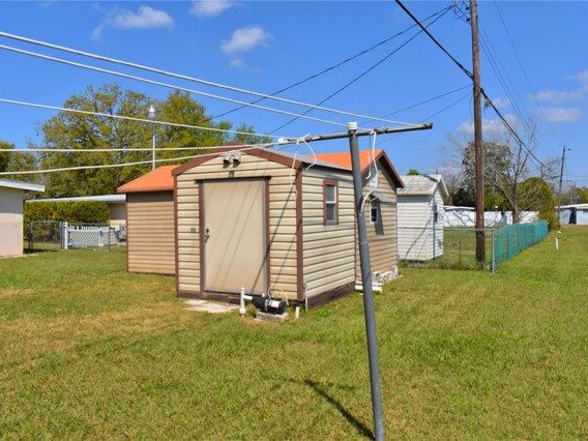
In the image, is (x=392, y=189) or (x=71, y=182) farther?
(x=71, y=182)

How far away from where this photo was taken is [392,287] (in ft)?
32.9

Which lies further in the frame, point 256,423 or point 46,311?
point 46,311

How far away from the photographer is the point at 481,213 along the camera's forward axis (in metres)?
13.8

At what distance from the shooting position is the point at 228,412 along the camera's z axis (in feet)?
11.9

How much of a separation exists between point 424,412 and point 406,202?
12.9 m

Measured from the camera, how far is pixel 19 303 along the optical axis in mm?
7834

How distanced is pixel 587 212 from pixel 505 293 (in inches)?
2116

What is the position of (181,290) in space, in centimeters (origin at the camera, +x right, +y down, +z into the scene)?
(-209, 130, 865)

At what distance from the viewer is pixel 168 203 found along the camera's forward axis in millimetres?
11992

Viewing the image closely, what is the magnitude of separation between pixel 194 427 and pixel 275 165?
4.98m

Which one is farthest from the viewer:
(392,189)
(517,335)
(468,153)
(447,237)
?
(468,153)

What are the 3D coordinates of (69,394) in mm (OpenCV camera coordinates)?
(-1913, 1489, 3958)

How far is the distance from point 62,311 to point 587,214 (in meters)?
59.7

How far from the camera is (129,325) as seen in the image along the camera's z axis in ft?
20.9

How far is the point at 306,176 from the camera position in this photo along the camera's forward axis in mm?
7752

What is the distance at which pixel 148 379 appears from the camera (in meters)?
4.33

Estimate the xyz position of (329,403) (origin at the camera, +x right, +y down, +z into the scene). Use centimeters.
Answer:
(29, 150, 384)

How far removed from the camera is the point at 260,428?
339 cm

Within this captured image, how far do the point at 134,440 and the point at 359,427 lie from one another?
63.0 inches

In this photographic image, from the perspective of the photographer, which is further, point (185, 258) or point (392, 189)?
point (392, 189)

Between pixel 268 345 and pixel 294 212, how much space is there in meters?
2.64

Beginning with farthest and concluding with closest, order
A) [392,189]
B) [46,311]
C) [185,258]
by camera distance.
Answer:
[392,189], [185,258], [46,311]
